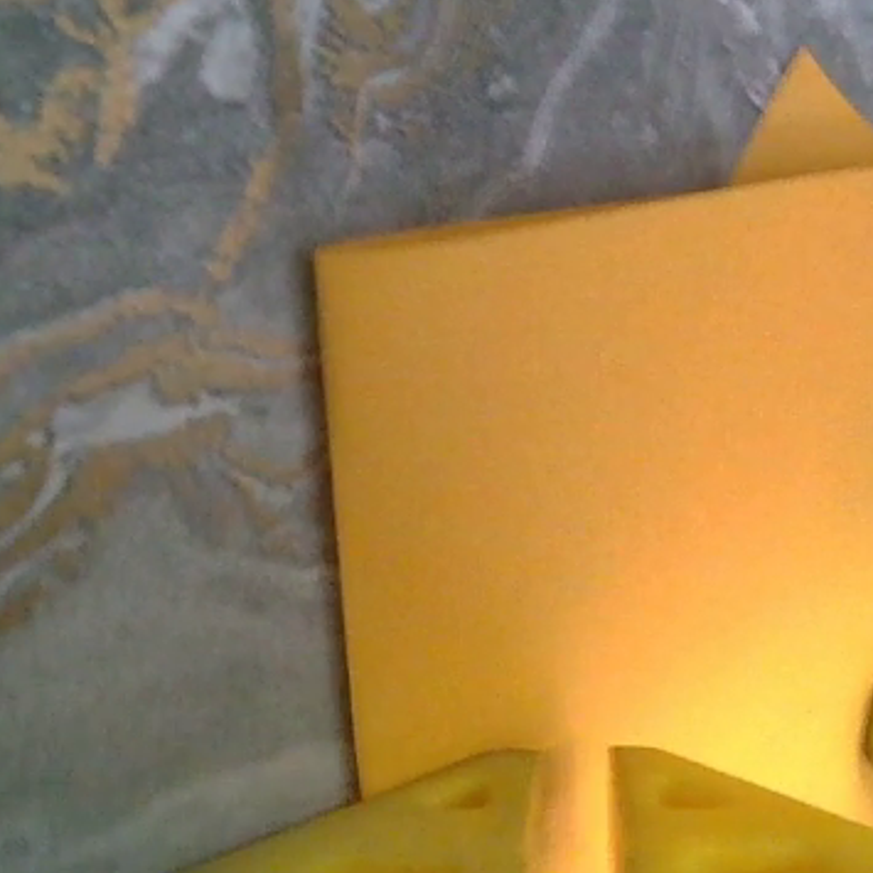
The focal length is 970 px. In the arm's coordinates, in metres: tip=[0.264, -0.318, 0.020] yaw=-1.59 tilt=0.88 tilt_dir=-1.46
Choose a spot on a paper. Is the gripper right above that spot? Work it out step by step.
Paper: pixel (694, 488)
Going straight down, the gripper lands at: (569, 801)
Offset right in the image ≈ 0.016 m
Offset up in the image ≈ 0.028 m
Image right, in the arm's axes = (cos(yaw), sin(yaw)) = (cos(-1.59), sin(-1.59)) = (-0.019, -1.000)
Image up, in the arm's axes = (-sin(yaw), cos(yaw)) = (1.000, -0.019)
Move = offset right × image right + offset up × image up = 0.016 × (-0.019, -1.000) + 0.028 × (1.000, -0.019) = (0.028, -0.017) m
Target = tip + move = (0.264, -0.318) + (0.028, -0.017) = (0.292, -0.335) m
Distance to move = √(0.028² + (-0.017)²) = 0.033 m
Lined up (within 0.02 m)? 0.033 ≥ 0.02, so no
